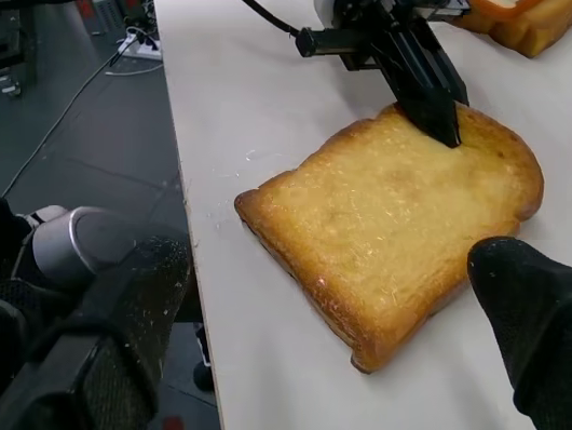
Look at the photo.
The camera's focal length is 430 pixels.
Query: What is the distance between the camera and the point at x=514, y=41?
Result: About 312 millimeters.
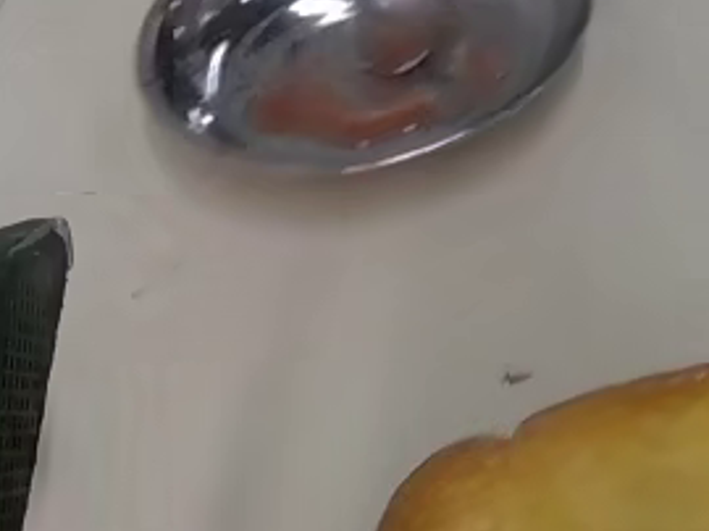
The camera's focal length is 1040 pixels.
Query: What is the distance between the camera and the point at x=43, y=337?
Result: About 93 millimeters.
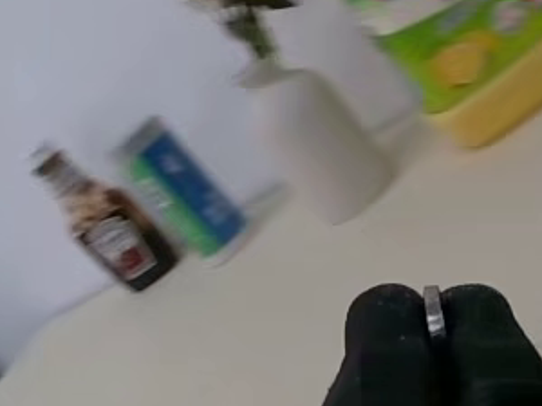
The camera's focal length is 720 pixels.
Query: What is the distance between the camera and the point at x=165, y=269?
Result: About 795 millimeters.
